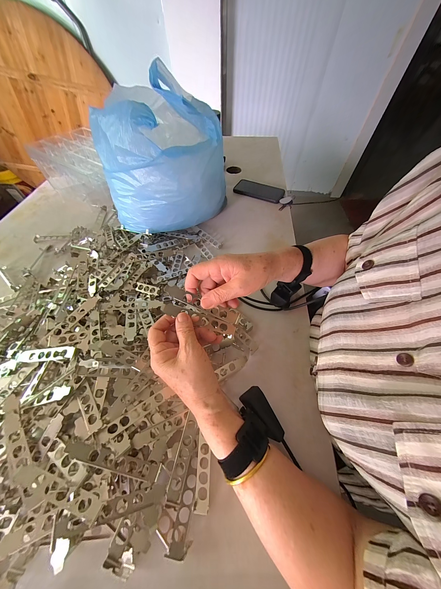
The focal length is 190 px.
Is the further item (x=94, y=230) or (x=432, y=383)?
(x=94, y=230)

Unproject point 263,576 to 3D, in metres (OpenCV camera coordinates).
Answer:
(0.050, 0.326, 0.221)

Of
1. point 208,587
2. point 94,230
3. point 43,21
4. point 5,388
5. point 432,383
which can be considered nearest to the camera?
point 432,383

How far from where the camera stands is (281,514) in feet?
0.62

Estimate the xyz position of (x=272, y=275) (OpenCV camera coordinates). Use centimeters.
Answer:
(7.5, -2.8, 27.8)

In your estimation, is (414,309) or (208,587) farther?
(208,587)

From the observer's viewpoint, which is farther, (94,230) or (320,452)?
(94,230)

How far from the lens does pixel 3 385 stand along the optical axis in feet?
1.00

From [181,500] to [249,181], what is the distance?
808 millimetres

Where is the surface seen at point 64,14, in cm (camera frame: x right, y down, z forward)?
(-87.5, -156.7, 107.2)

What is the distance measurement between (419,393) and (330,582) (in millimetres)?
183

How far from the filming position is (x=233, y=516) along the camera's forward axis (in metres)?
0.25

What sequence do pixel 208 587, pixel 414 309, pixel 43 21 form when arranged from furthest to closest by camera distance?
pixel 43 21, pixel 208 587, pixel 414 309

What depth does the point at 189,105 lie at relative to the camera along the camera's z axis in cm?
39.8

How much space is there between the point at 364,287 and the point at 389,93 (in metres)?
1.76

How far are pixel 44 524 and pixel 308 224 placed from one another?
78.56 inches

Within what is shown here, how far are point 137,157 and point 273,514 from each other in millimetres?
543

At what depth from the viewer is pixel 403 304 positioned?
19.7 centimetres

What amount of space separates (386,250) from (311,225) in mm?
1710

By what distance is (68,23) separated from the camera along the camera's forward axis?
3.635ft

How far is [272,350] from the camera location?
367mm

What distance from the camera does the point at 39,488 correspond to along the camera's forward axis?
0.23 meters

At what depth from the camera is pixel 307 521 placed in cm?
19.0
